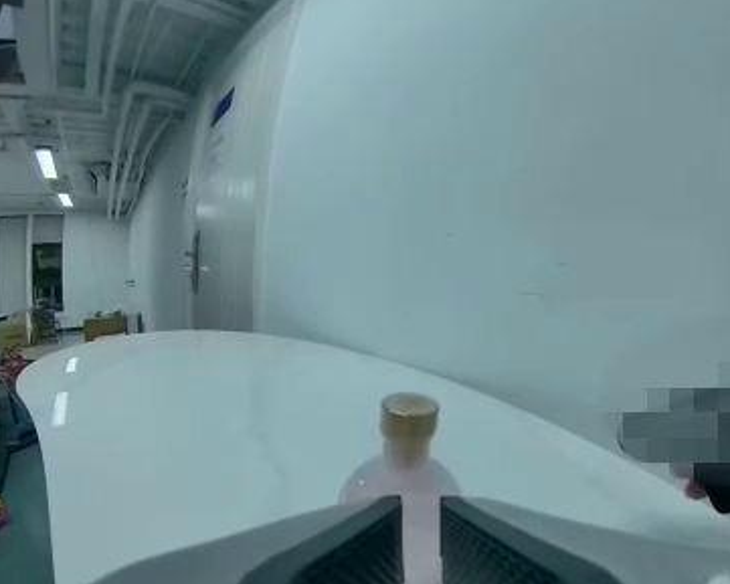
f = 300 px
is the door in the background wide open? No, it's shut.
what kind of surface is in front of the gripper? It's a glossy white tabletop.
How far into the scene is the surface at column 530, row 312, counting from the camera, in metres? Digits only. 0.399
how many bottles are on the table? Just one.
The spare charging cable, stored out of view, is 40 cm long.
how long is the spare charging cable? The spare charging cable is 40 cm long.
Work out how far the surface at column 265, row 409 is from the camera's viewpoint. I need it in metres. Digits only. 0.360
how far away is the surface at column 427, row 417 from the camera in this shot
I need it in metres. Digits only. 0.123
How much larger is the depth of the surface at column 577, row 104 than that of the tan stopper near column 409, row 417, in metres? Digits only. 0.233
